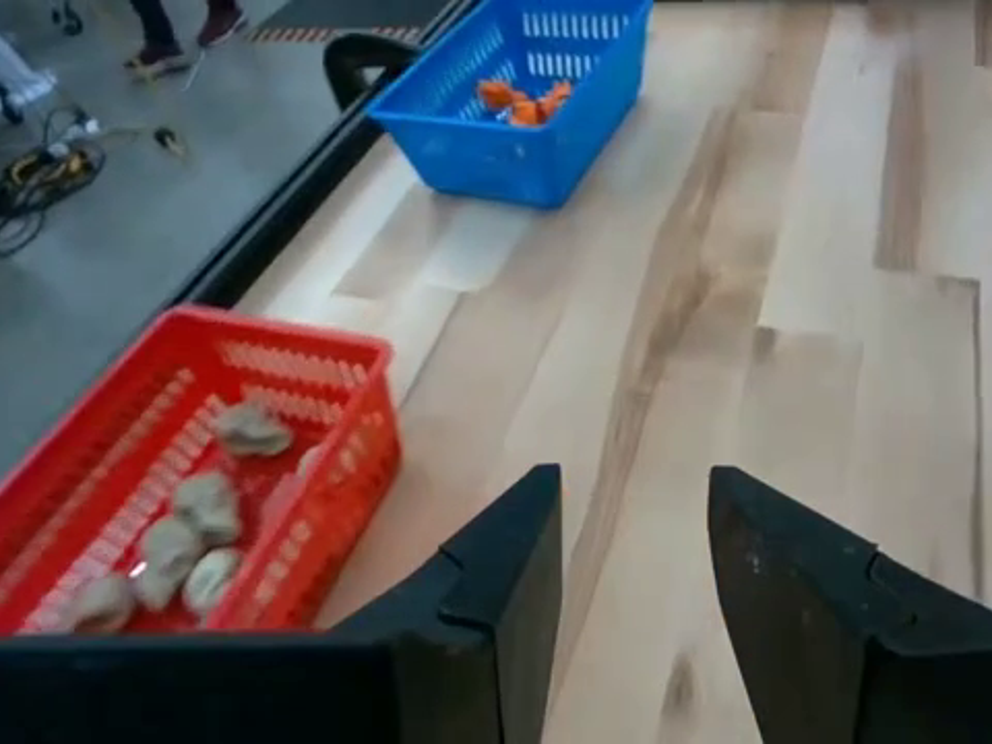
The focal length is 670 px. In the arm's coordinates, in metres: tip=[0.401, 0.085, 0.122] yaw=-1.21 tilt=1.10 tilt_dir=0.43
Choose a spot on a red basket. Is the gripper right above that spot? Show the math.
Red basket: pixel (54, 530)
Spot straight below the gripper: (673, 719)
Gap right in the picture ≈ -0.214 m
Gap up in the picture ≈ 0.062 m
Picture right, in the arm's axes = (cos(yaw), sin(yaw)) = (cos(-1.21), sin(-1.21)) = (0.353, -0.936)
Picture up, in the arm's axes = (-sin(yaw), cos(yaw)) = (0.936, 0.353)
Move = gap right · picture right + gap up · picture up = -0.214 · (0.353, -0.936) + 0.062 · (0.936, 0.353) = (-0.018, 0.222) m
Goal = tip + move = (0.401, 0.085) + (-0.018, 0.222) = (0.383, 0.307) m
Distance to move = √((-0.018)² + 0.222²) = 0.223 m
Lined up (within 0.02 m)? 0.223 ≥ 0.02, so no
